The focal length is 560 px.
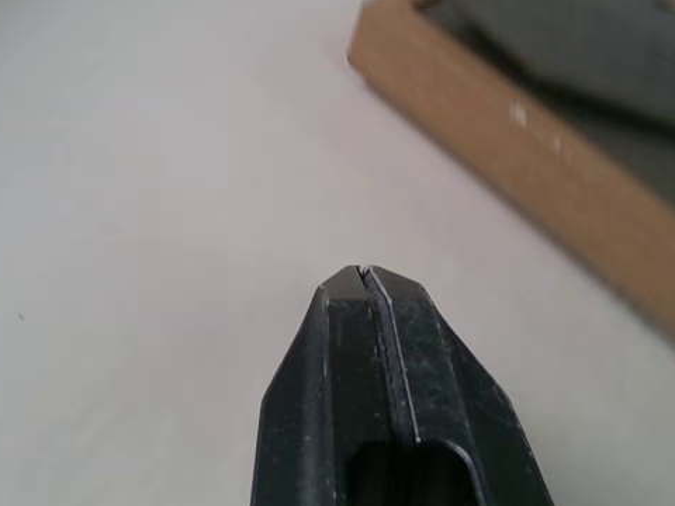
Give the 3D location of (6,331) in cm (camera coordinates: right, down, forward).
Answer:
(-6.8, 1.6, 11.0)

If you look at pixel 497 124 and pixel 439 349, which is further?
pixel 497 124

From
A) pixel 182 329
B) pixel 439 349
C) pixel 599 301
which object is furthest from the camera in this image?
pixel 599 301

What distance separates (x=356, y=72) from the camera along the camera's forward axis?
17.5 cm

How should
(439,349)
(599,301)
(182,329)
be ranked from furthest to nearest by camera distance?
(599,301)
(182,329)
(439,349)

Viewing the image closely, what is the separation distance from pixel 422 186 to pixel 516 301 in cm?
4.0

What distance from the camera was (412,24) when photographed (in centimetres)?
15.8

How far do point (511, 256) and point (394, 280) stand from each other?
74 mm

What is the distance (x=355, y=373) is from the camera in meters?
0.064

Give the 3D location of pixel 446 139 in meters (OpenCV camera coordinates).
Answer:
(0.031, -0.033, 0.161)

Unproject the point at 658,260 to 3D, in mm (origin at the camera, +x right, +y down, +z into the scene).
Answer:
(79, 2, 138)

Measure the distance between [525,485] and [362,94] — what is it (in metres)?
0.135

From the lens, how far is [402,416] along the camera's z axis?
6.0cm

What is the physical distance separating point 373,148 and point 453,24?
0.149 ft

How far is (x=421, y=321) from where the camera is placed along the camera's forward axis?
0.237ft

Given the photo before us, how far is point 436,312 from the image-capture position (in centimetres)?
7.5

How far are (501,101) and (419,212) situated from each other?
0.037 metres

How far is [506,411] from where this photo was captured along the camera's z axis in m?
0.065

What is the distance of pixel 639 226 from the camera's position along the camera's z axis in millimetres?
138

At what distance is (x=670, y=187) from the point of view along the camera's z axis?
14.4 centimetres

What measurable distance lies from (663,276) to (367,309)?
0.330ft

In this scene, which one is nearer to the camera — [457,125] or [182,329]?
[182,329]

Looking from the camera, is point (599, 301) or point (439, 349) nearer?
point (439, 349)
